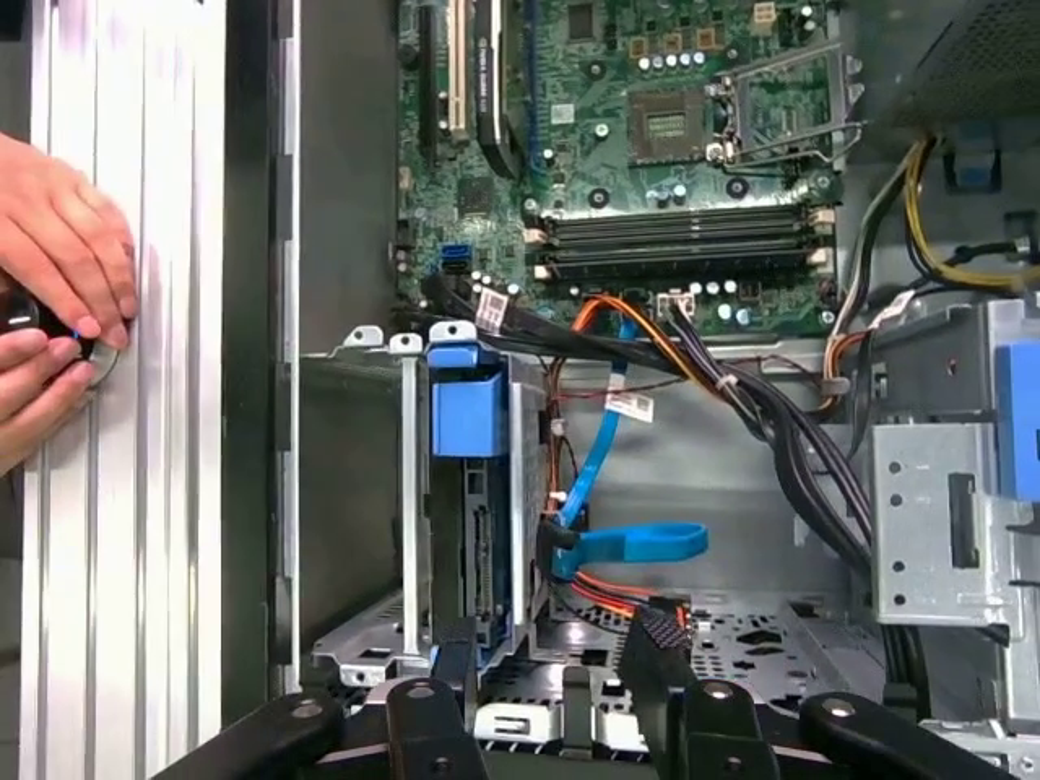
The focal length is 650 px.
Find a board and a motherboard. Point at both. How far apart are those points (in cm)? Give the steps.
Board: at (605, 69), depth: about 36.5 cm
Motherboard: at (634, 150), depth: about 35.9 cm
Offset in the image plane: about 5.1 cm
Depth offset = 36.5 - 35.9 = 0.6 cm
Distance = sqrt(offset in the image plane^2 + depth offset^2) = sqrt(5.1^2 + 0.6^2) = 5.1 cm
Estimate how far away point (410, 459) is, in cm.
23.4
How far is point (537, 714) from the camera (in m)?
0.208
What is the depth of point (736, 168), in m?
0.348
